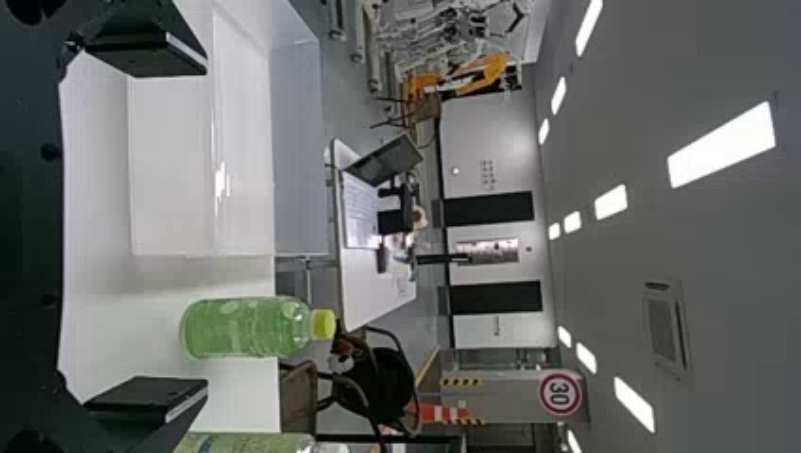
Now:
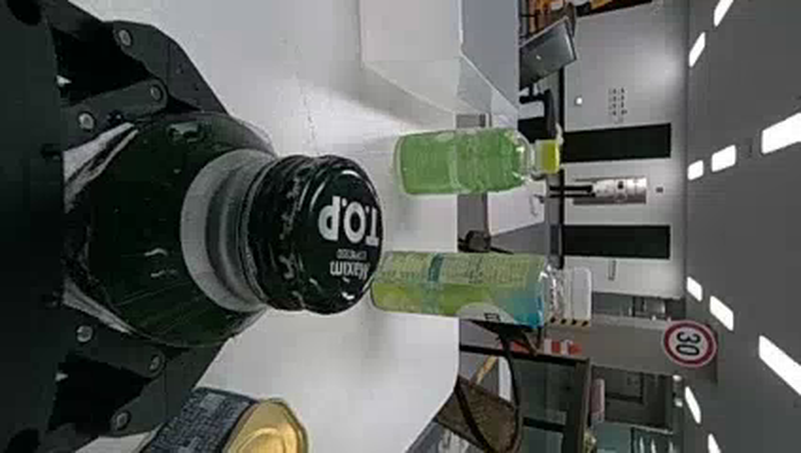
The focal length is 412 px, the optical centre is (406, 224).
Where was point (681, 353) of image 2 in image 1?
[554, 404]
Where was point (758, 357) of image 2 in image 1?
[615, 397]
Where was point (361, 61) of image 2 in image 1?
[132, 253]
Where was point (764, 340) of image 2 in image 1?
[618, 380]
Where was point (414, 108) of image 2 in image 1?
[213, 270]
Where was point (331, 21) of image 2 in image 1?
[86, 232]
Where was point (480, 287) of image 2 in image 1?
out of view
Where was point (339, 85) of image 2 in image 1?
[95, 289]
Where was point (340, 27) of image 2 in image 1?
[101, 232]
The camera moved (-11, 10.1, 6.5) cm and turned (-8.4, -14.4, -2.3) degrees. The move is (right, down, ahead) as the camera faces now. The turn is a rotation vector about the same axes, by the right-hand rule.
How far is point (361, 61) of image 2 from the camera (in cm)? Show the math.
Same point in image 1: (132, 253)
Lens distortion: small
With the camera's turn undone = (132, 253) rotated by (8.4, 14.4, 2.3) degrees = (262, 185)
Parallax in y = 185 - 61 = 124 px
Pixels from centre = 185 - 224 = -39 px
Depth = (focal length * move down - pixels from centre * move ahead) / parallax = (412 * 10.1 - (-39) * 6.5) / 124 = (4161.2 - (-253.5)) / 124 = 4414.7 / 124 = 35.6 cm
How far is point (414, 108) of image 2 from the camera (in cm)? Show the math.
Same point in image 1: (213, 270)
Lens distortion: small
With the camera's turn undone = (213, 270) rotated by (8.4, 14.4, 2.3) degrees = (328, 203)
Parallax in y = 203 - 108 = 95 px
Pixels from centre = 203 - 224 = -21 px
Depth = (focal length * move down - pixels from centre * move ahead) / parallax = (412 * 10.1 - (-21) * 6.5) / 95 = (4161.2 - (-136.5)) / 95 = 4297.7 / 95 = 45.2 cm
